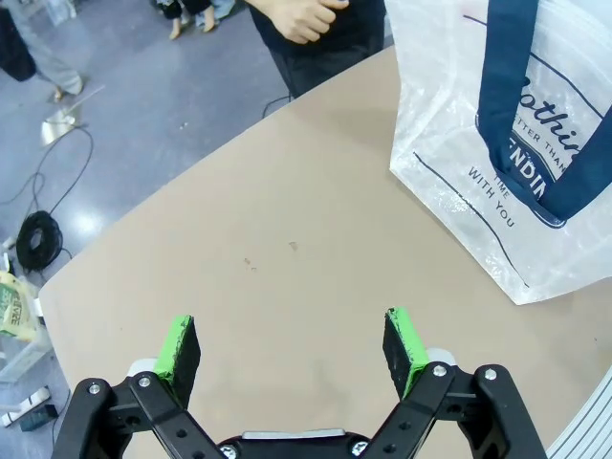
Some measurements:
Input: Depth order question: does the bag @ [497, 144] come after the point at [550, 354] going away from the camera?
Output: No.
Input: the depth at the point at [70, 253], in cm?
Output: I'd say 146.3 cm.
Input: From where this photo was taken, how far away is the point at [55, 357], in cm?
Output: Looks like 128.3 cm.
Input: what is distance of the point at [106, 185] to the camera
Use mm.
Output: Somewhere near 1590 mm.
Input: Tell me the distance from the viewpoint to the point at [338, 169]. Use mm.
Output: That's 447 mm.
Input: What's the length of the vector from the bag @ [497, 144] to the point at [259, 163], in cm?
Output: My estimate is 30.3 cm.
